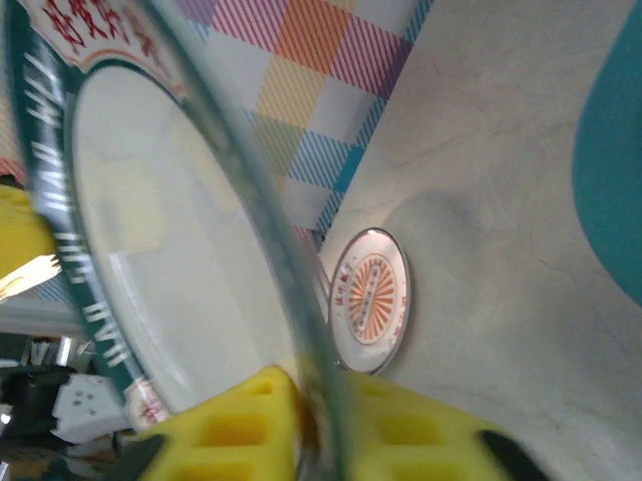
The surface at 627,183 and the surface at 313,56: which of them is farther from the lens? surface at 313,56
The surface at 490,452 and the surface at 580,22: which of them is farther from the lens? surface at 580,22
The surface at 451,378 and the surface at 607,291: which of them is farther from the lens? surface at 451,378
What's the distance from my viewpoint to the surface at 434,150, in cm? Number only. 43.5
